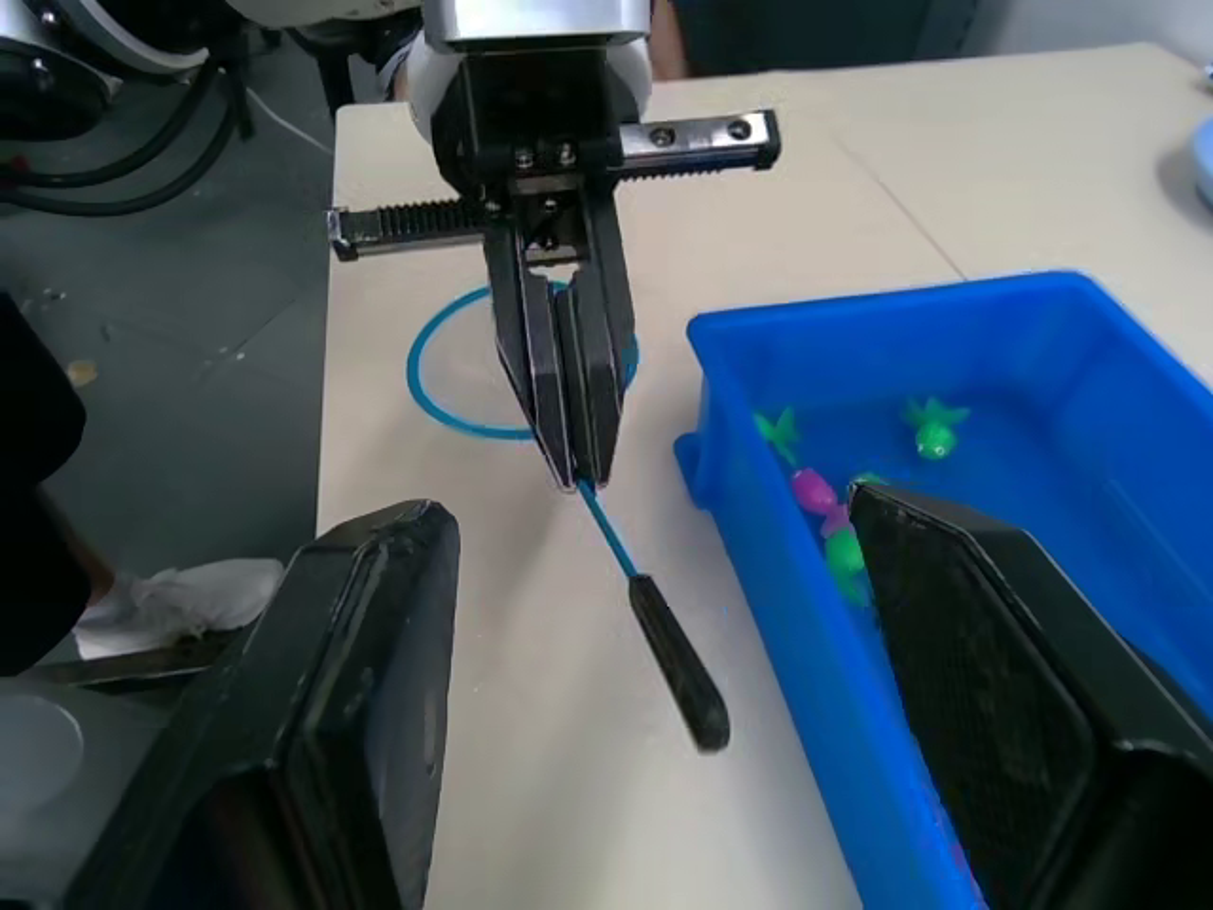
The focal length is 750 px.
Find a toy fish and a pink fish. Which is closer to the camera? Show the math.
Toy fish: at (933, 418), depth ≈ 36.5 cm
Pink fish: at (815, 493), depth ≈ 31.1 cm
Depths: 31.1 < 36.5
Closer to the camera: pink fish
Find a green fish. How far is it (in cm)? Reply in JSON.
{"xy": [781, 427], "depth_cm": 35.5}
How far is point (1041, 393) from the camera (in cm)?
37.6
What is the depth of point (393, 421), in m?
0.384
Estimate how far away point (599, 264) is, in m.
0.191
